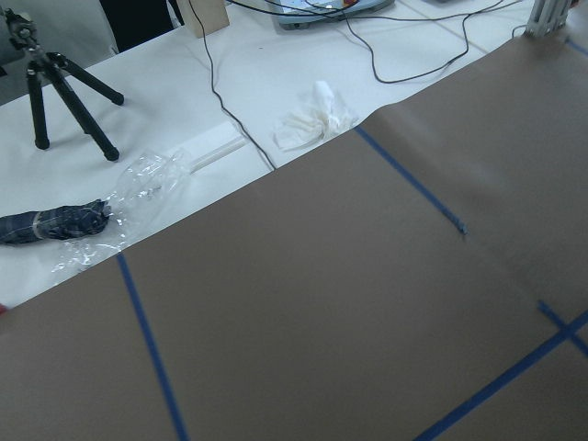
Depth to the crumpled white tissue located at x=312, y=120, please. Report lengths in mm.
about 854 mm

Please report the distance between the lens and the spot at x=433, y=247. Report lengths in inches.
about 21.1 in

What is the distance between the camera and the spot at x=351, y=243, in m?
about 0.556 m

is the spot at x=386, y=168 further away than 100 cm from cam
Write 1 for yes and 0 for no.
0

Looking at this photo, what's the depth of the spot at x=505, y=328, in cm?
about 46.7 cm

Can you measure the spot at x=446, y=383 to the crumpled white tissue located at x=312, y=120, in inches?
about 22.3 in

